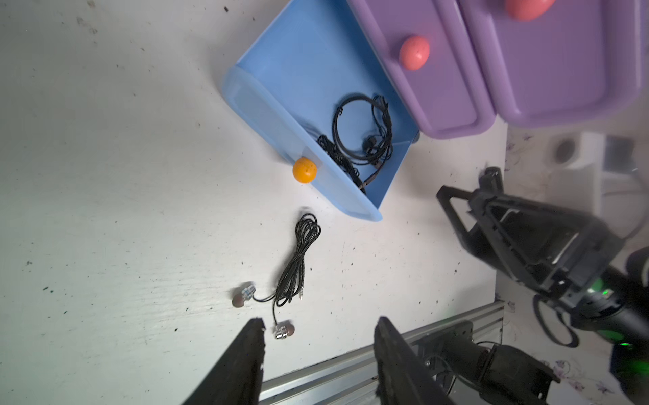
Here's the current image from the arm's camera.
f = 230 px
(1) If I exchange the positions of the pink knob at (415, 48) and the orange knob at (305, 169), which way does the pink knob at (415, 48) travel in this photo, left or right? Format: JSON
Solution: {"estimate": "left"}
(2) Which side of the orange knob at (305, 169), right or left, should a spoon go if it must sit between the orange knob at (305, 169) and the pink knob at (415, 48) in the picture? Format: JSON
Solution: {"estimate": "right"}
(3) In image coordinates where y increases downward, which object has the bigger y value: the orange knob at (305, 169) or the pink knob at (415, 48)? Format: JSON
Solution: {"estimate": "the orange knob"}
